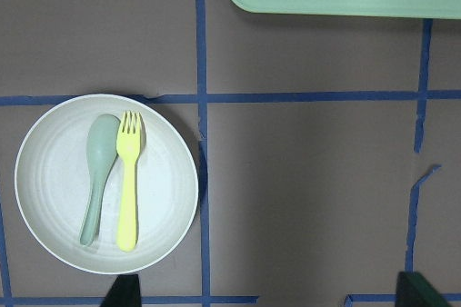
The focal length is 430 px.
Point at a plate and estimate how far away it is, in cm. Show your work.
Location: (46, 192)
Opposite edges: (15, 184), (198, 184)
Span in the image = 198 − 15 = 183 px
True span ≈ 20.2 cm
Distance = focal length × true span / span in the image = 430 × 20.2 / 183 = 47.5 cm
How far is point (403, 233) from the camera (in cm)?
49.5
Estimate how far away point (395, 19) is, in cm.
44.8
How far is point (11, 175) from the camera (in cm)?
48.9
